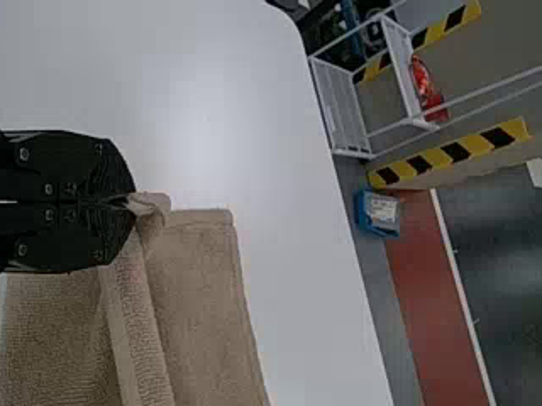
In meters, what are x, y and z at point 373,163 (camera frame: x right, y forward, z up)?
(0.588, 2.138, 0.230)

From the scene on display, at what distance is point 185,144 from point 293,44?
0.861ft

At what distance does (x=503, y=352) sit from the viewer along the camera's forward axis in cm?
289.8

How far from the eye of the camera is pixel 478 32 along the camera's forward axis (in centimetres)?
175.7

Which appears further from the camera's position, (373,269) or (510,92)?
(373,269)

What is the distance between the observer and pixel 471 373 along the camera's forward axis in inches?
95.63

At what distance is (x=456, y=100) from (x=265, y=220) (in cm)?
142.8

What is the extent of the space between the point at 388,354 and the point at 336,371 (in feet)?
5.40

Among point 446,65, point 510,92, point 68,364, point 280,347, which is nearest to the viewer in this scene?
point 68,364

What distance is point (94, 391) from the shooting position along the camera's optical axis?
22.4 cm

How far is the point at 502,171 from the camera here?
4.37 metres

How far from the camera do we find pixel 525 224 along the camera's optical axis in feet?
14.57

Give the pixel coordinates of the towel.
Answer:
(195, 286)

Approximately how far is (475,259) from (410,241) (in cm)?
103.4

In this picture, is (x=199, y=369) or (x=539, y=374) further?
(x=539, y=374)

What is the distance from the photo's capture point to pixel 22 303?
0.719 ft

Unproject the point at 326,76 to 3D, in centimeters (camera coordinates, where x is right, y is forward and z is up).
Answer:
(29.9, 201.6, 69.2)

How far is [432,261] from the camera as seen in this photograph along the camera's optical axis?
8.174 ft
